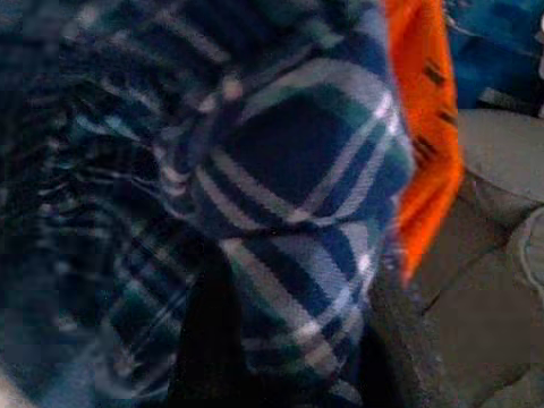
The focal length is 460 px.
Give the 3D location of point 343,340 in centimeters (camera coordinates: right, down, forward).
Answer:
(1.0, 1.8, 6.3)

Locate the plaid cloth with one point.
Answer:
[252, 154]

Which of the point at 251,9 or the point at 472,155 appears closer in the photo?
the point at 251,9

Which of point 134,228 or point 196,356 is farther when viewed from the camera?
point 134,228

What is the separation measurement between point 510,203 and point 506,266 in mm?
69

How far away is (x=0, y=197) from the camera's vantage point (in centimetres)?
11.8

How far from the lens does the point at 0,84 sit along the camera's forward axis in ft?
0.309

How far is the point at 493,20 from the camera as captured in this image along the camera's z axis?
23.61 inches

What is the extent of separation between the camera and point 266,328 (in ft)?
0.205

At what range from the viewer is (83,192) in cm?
12.7

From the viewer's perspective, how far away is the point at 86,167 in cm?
12.4

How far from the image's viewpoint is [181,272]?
123mm

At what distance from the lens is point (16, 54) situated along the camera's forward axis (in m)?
0.089

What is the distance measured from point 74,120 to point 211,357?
3.01 inches

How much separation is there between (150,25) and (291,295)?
0.046 metres

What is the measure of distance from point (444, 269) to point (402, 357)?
53.4 cm

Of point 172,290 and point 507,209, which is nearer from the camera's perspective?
point 172,290

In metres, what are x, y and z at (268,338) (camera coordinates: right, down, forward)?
(-0.001, 0.018, 0.063)
